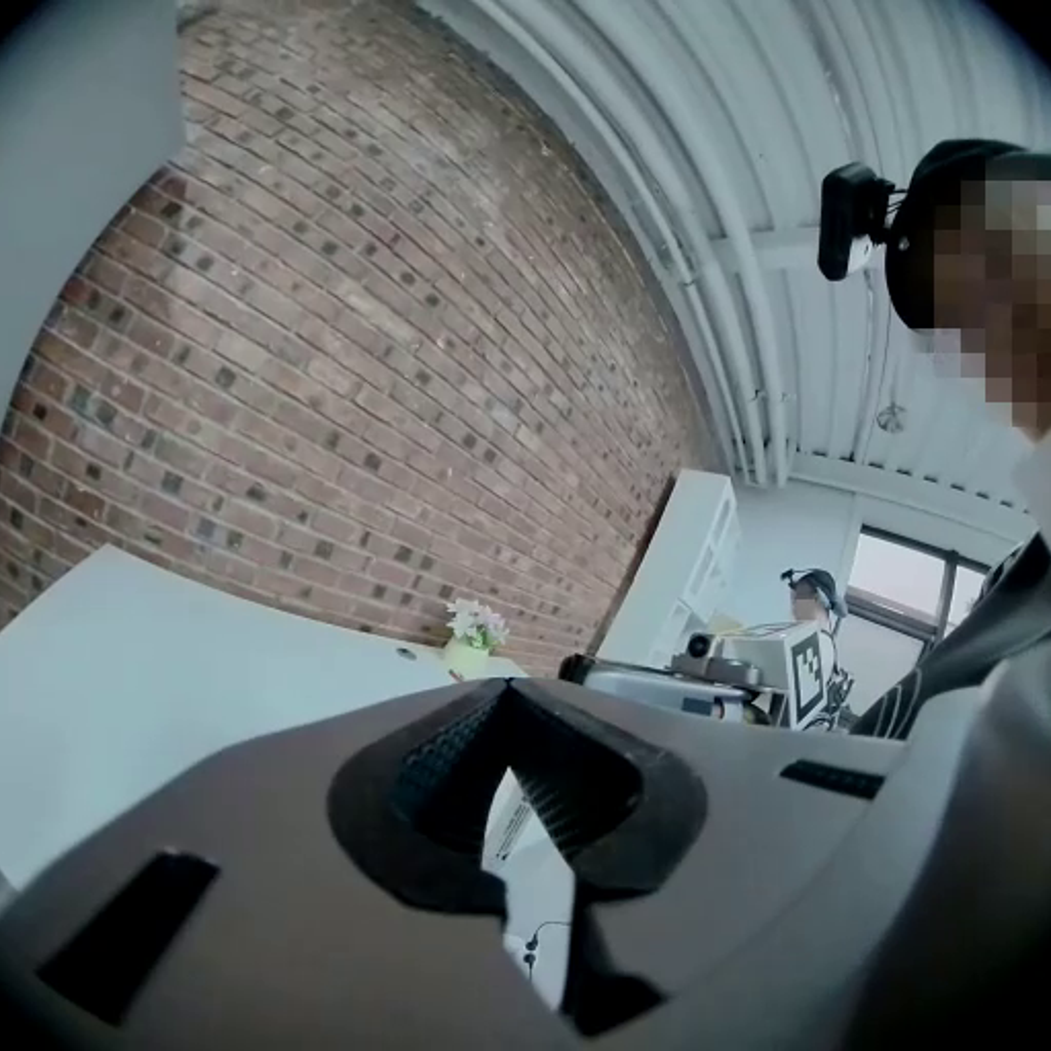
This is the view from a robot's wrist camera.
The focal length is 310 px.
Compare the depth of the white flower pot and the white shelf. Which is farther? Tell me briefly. The more distant is the white shelf.
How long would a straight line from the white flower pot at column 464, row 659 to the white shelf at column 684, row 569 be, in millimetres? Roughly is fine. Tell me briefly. roughly 1076 mm
